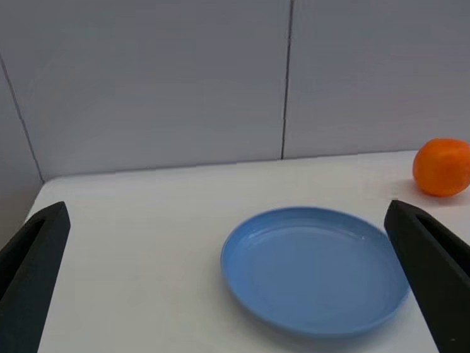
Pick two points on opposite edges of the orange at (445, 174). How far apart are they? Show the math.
Physical size ~ 7.6 cm
Endpoints: (445, 138), (445, 196)
Size in the image = 196 - 138 = 58 px
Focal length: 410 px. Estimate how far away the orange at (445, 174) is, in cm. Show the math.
Distance = focal length * physical size / size in the image = 410 * 7.6 / 58 = 53.7 cm
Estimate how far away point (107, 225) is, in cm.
56.1
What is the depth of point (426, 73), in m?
0.59
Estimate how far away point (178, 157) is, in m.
0.67
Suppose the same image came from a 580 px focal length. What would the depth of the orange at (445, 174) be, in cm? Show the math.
Distance = focal length * physical size / size in the image = 580 * 7.6 / 58 = 76.0 cm
